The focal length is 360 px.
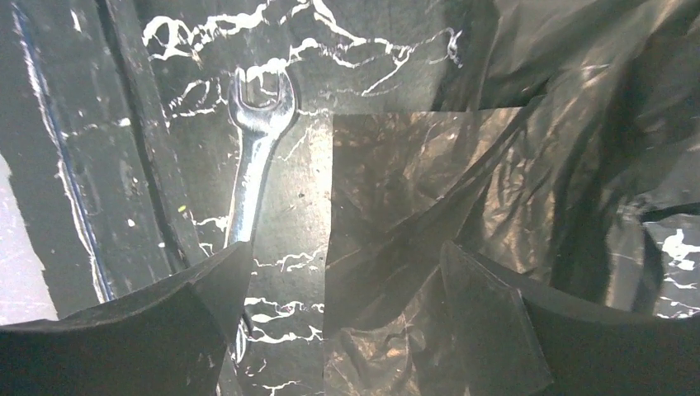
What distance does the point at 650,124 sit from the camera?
0.142 meters

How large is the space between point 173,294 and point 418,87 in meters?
0.186

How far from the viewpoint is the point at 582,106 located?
0.173m

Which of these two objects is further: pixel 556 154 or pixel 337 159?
pixel 556 154

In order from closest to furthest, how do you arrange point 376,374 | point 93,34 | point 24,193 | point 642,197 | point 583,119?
point 642,197
point 583,119
point 376,374
point 93,34
point 24,193

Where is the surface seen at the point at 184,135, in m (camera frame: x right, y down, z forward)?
(-0.120, -0.047, 0.256)

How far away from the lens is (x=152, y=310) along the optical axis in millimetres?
79

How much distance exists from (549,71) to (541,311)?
13.1cm

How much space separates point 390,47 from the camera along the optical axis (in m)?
0.221

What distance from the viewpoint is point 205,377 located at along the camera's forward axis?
107mm

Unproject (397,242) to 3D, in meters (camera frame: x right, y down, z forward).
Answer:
(0.022, 0.019, 0.168)

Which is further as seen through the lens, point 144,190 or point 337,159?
point 144,190

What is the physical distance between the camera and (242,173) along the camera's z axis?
0.252m

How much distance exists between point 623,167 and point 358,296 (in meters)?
0.132

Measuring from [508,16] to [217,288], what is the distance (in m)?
0.148

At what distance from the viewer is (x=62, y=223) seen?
286 millimetres

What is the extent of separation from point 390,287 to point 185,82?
0.643ft

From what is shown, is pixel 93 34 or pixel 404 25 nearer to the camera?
pixel 404 25

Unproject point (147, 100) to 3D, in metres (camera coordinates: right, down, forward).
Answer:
(-0.148, -0.074, 0.258)

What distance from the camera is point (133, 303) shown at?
80 mm

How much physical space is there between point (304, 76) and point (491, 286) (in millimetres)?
185

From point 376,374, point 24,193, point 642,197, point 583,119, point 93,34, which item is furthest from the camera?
point 24,193

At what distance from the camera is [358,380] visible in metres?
0.209
